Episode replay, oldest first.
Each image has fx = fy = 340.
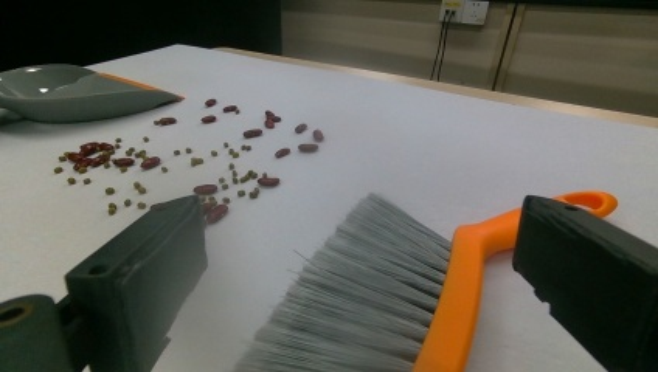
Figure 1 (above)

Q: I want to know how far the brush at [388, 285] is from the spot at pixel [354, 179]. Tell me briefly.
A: roughly 0.100 m
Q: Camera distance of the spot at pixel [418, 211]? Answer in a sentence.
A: The depth is 0.220 m.
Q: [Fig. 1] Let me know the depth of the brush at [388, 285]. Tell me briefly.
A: Approximately 0.171 m.
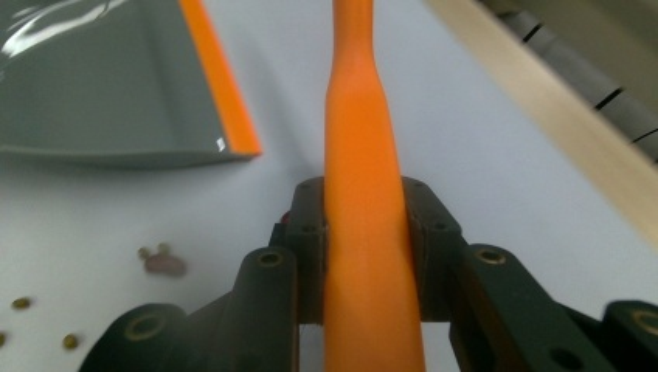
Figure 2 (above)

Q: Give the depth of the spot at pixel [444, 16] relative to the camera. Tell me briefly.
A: Close to 0.323 m.
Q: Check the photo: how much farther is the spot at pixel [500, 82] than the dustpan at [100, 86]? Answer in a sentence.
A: Depth difference is 0.092 m.
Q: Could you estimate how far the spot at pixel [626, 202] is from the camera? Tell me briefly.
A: Estimated at 0.231 m.
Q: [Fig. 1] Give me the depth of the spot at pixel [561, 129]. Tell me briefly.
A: Looks like 0.321 m.
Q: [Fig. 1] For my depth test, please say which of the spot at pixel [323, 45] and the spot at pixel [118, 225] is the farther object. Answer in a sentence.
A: The spot at pixel [323, 45] is further away.
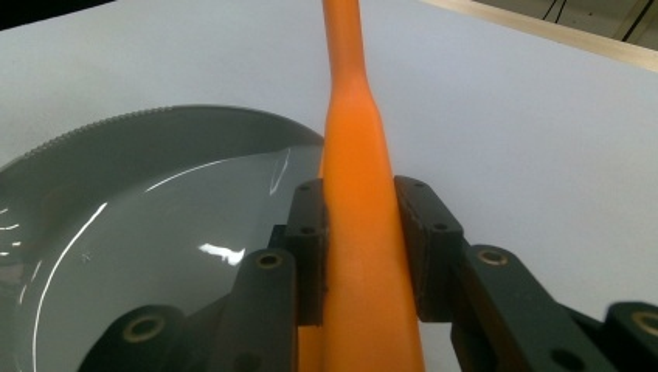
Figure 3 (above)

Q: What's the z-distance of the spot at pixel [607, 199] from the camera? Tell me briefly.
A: Around 0.184 m.
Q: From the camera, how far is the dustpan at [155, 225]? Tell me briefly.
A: Approximately 0.170 m.
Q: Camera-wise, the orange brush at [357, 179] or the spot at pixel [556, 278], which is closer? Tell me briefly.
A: the orange brush at [357, 179]
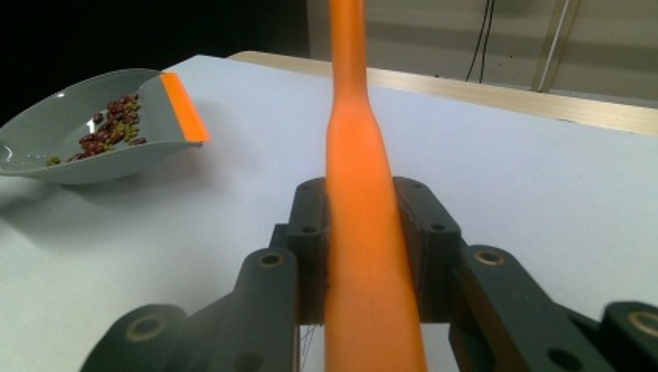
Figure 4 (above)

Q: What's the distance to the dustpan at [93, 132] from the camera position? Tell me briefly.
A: Depth: 0.353 m.
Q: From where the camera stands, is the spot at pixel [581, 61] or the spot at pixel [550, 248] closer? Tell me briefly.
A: Closer: the spot at pixel [550, 248]
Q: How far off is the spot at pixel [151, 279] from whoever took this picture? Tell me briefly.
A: Depth: 0.210 m.
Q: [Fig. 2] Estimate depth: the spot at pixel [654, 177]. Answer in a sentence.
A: The spot at pixel [654, 177] sits about 0.250 m away.
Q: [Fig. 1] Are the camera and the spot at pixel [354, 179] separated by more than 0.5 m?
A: No.
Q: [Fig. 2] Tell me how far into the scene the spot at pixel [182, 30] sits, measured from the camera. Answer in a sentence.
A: It's roughly 0.215 m from the lens.
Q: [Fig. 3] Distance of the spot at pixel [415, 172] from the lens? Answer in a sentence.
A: I'd estimate 0.197 m.
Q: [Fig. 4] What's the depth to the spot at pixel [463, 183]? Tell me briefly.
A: Looks like 0.252 m.
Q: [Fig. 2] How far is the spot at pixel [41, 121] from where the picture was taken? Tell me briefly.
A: Close to 0.170 m.
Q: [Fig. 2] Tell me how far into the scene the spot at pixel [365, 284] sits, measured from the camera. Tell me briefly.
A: Close to 0.072 m.
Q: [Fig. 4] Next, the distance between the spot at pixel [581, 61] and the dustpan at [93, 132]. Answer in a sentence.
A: It's about 1.405 m.
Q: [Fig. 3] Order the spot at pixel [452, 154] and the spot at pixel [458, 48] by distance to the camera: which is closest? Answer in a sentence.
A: The spot at pixel [452, 154] is in front.
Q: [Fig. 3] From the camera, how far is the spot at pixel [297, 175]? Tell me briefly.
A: Approximately 0.190 m.
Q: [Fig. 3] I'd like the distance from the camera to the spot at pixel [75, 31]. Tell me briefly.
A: Looks like 0.313 m.
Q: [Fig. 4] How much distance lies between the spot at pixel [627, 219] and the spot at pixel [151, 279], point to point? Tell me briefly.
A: Somewhere around 0.301 m.
